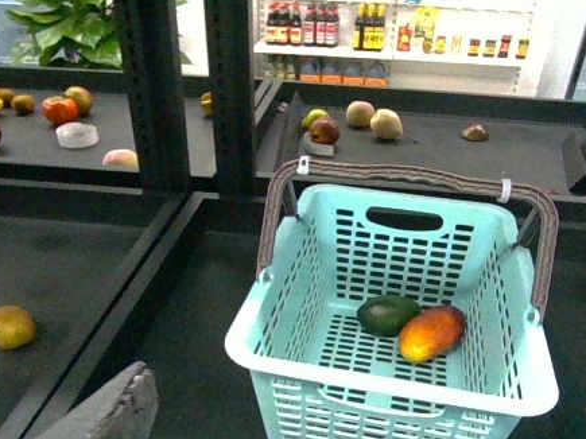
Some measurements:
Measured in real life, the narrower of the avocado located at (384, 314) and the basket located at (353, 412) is the avocado.
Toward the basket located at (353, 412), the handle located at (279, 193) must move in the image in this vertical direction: down.
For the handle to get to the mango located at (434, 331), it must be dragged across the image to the right.
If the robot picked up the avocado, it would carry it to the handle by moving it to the left in the frame.
